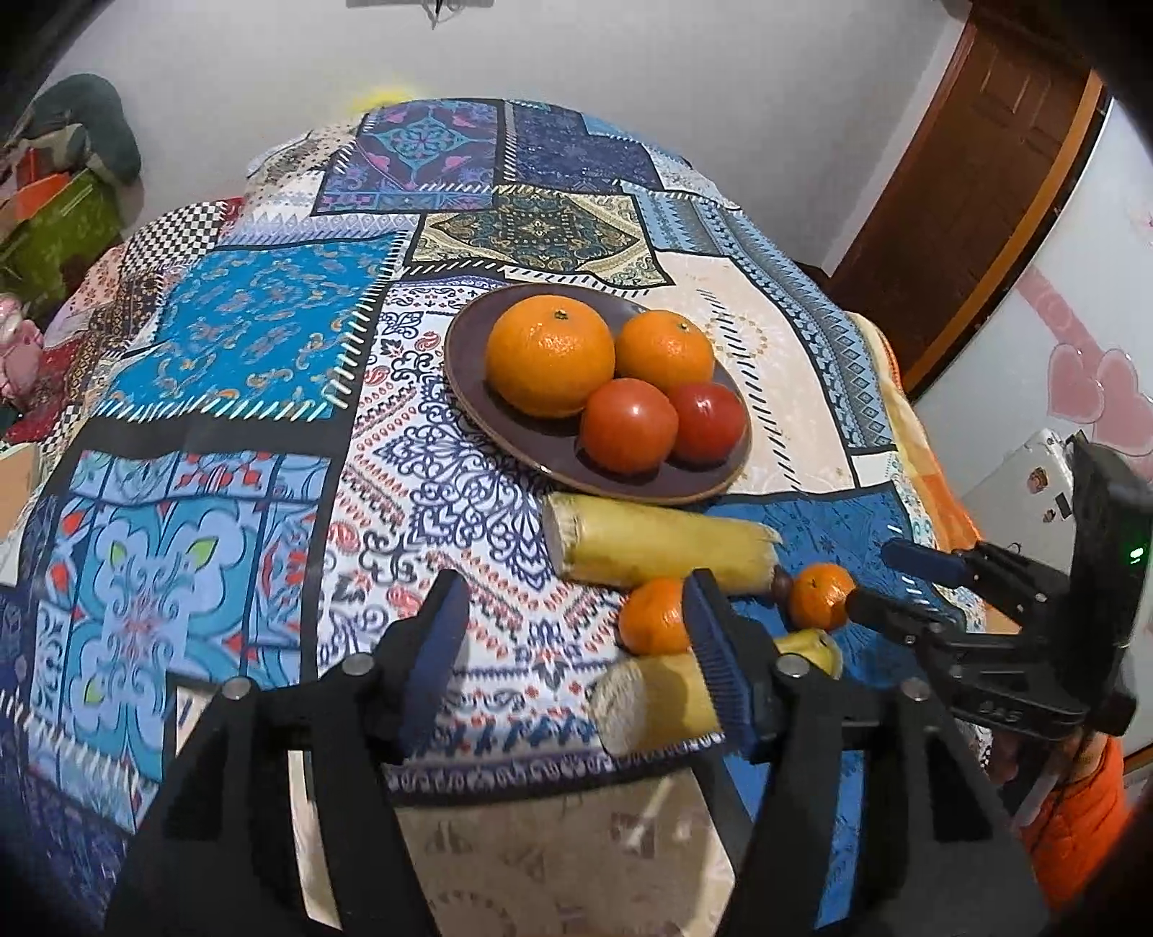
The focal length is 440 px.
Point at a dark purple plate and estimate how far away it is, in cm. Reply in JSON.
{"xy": [542, 444], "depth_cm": 22.1}
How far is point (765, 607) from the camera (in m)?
0.21
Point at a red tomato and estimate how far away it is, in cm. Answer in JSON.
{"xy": [714, 421], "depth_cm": 22.2}
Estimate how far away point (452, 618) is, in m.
0.10
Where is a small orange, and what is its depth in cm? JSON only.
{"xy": [650, 623], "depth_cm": 15.9}
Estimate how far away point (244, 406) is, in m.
0.19
